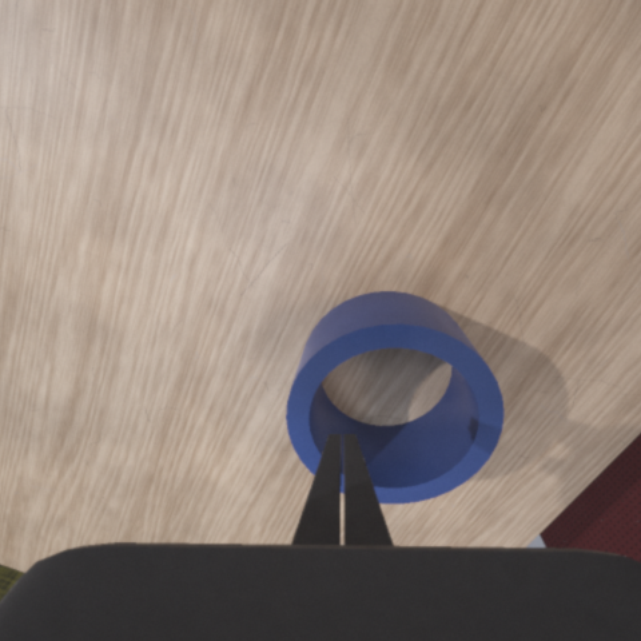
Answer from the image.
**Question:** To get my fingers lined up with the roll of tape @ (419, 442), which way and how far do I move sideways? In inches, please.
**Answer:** Best guess: 1.7 inches to the right.

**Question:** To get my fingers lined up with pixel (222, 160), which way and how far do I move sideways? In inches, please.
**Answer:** Best guess: 2.3 inches to the left.

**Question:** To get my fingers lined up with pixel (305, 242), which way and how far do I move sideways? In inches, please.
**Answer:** Best guess: 0.8 inches to the left.

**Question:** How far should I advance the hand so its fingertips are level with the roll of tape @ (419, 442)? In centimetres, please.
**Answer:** That'd be 6.7 centimetres.

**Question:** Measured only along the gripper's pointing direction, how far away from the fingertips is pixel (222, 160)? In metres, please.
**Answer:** About 0.093 metres.

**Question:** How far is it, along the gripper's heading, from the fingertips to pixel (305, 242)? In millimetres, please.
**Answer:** 91 millimetres ahead.

